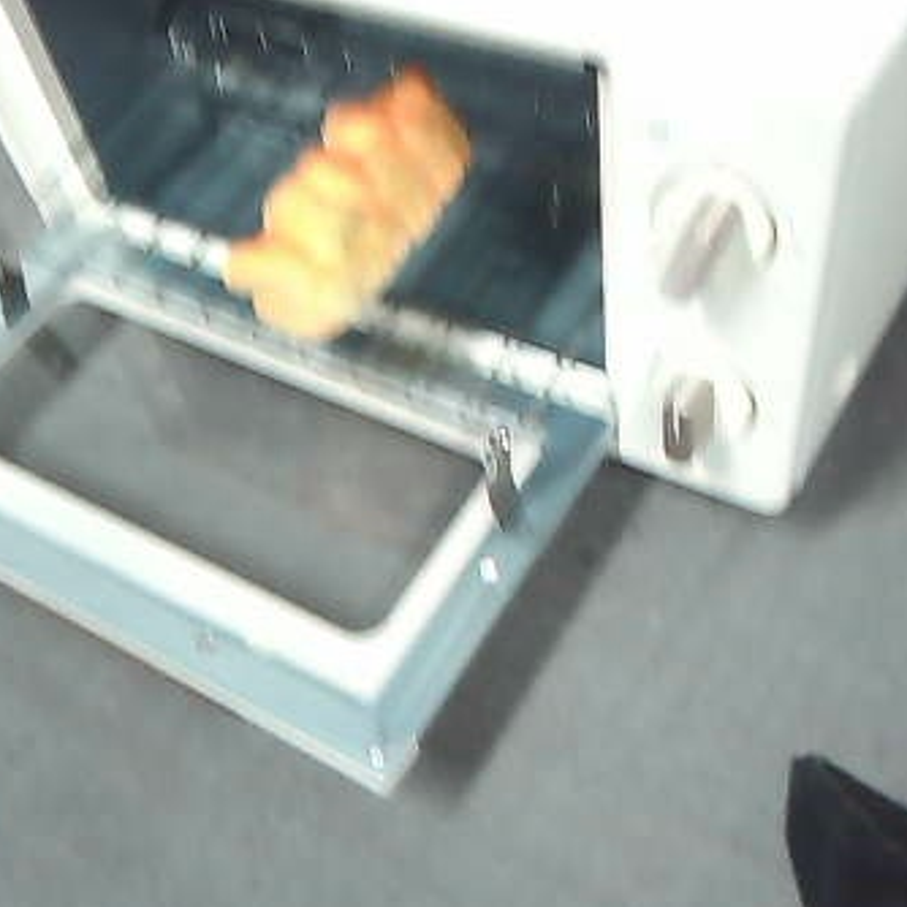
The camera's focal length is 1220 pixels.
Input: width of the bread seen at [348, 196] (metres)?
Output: about 0.051 m
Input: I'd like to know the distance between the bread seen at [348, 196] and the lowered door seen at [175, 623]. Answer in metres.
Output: about 0.166 m
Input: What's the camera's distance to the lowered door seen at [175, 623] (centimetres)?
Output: about 44.9 cm
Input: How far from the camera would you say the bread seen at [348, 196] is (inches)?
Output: about 16.8 in
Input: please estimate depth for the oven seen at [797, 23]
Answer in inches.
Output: about 12.4 in
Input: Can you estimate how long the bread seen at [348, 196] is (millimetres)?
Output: about 107 mm
